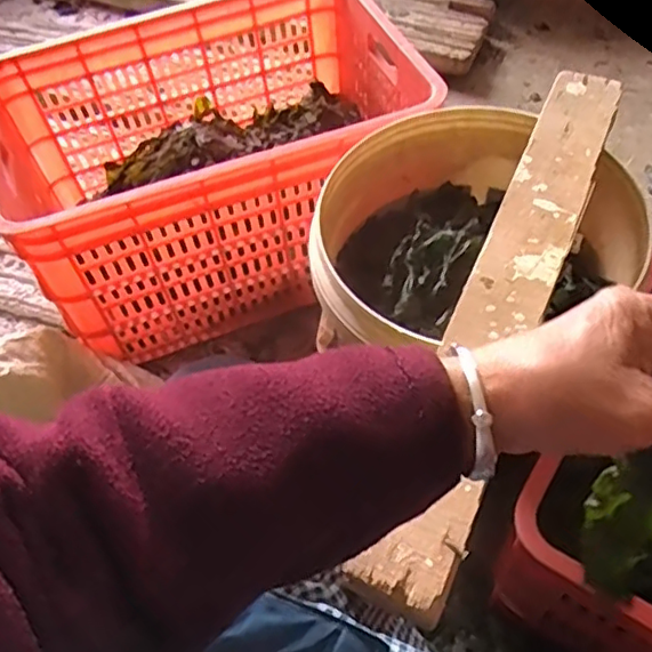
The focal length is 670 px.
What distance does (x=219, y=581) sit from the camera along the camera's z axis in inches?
10.38

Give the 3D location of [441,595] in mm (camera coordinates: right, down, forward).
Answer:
(68, 158, 395)

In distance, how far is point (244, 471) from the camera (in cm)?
26.0

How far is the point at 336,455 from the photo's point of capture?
264mm

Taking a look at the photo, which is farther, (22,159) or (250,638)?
(22,159)

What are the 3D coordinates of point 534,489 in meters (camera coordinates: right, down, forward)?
(0.173, 0.135, 0.557)

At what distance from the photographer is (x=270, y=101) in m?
1.075

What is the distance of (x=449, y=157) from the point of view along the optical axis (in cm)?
75.0

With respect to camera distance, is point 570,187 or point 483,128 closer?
point 570,187

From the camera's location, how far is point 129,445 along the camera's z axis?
0.274m

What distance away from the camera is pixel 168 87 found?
100.1cm

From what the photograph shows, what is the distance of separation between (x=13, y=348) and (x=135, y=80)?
47.6cm

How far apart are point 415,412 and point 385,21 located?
73.2 cm

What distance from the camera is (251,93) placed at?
1.053 metres

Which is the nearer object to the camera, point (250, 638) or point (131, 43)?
point (250, 638)

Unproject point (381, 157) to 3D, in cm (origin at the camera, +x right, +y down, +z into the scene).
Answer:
(6.0, -18.2, 71.7)

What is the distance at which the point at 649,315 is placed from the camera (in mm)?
276

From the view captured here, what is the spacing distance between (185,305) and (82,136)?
34.4 centimetres

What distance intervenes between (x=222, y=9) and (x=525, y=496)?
0.758 m

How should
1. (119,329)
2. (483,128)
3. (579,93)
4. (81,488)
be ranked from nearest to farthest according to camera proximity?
(81,488) < (579,93) < (483,128) < (119,329)

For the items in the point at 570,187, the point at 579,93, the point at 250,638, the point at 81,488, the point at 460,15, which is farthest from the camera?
the point at 460,15

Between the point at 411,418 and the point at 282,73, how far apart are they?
898 millimetres

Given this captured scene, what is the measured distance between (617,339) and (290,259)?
2.155ft
